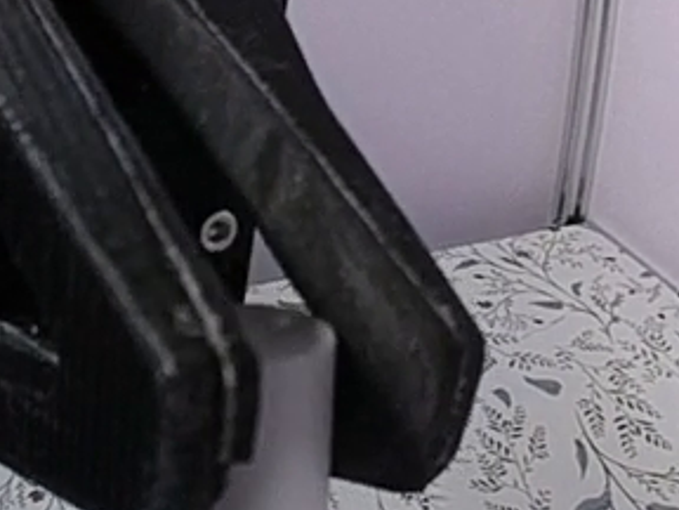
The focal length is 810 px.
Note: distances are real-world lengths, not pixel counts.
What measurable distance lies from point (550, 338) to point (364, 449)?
2.095 ft

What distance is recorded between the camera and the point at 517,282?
749mm

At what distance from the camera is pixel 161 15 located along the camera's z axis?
0.09 m

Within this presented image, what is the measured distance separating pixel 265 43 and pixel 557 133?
33.17 inches

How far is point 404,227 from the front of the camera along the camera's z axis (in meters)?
0.07

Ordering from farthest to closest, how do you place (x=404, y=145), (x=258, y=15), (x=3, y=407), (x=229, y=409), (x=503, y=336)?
(x=404, y=145)
(x=503, y=336)
(x=258, y=15)
(x=3, y=407)
(x=229, y=409)

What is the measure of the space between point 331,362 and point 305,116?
2.4 centimetres

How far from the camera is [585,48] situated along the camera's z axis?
82.4 centimetres

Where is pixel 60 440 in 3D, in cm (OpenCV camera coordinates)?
(-2.1, 1.4, 5.6)

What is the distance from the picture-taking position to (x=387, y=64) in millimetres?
756

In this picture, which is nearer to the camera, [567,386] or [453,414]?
[453,414]

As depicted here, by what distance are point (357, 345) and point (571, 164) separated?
87.8 cm

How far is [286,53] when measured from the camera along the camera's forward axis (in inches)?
3.28

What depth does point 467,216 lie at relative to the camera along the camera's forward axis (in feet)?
2.89

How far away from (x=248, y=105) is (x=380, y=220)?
0.75 inches

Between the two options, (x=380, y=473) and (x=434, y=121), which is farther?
(x=434, y=121)

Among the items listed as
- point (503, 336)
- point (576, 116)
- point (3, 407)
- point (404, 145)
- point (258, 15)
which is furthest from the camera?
point (576, 116)

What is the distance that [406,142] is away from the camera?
804 millimetres

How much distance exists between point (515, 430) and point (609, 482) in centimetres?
8.1

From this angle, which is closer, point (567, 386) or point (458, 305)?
point (458, 305)

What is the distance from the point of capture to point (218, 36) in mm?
80

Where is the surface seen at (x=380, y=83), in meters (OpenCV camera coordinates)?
(0.041, -0.163, 0.761)

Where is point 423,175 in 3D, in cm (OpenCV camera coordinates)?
(8.7, -8.2, 83.2)
